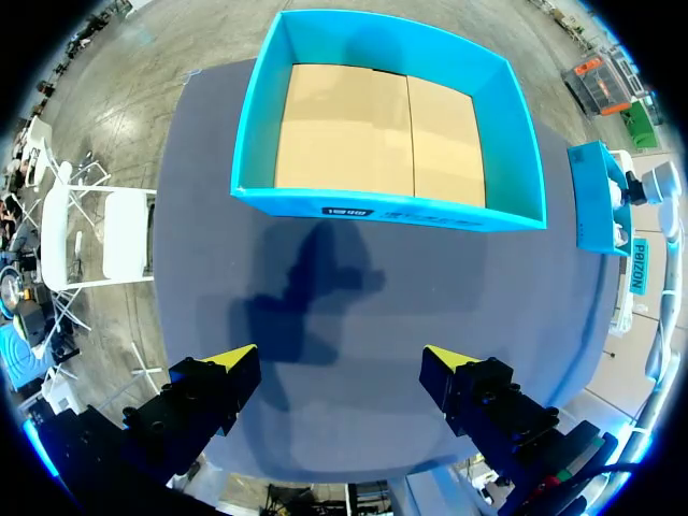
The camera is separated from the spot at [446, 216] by 23.2 centimetres.
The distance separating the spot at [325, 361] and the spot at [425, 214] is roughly 26.7 centimetres.
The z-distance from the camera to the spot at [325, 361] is 34.4 centimetres.
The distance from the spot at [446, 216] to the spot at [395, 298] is 15.7 centimetres.
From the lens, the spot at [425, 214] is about 23.9 centimetres away.
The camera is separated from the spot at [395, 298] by 34.2 centimetres.
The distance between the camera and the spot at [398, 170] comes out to 32.1 centimetres.
